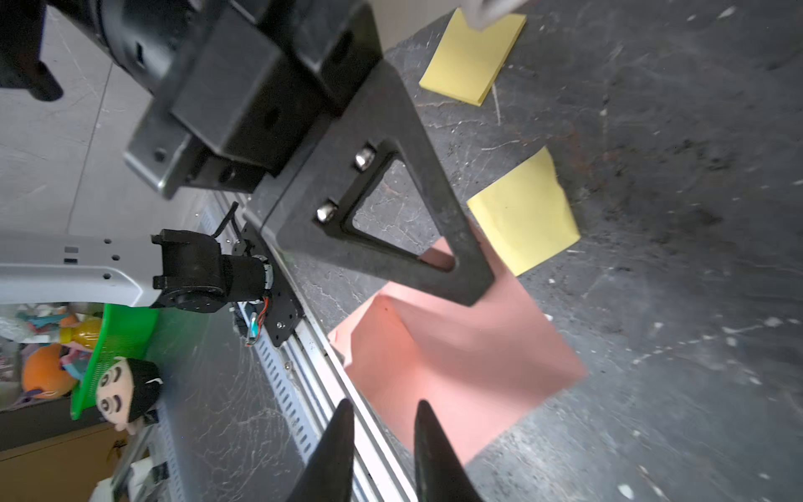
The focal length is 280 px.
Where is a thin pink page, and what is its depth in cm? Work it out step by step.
Pixel: (483, 359)
Edges: (378, 414), (529, 295)
Size in pixels = sqrt((529 - 378)^2 + (414 - 295)^2) = 192 px
True size ≈ 7.3 cm
Distance from the camera = focal length * true size / size in pixels = 280 * 7.3 / 192 = 10.6 cm
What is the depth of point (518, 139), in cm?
25.0
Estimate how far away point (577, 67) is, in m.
0.23
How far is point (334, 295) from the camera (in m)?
0.36
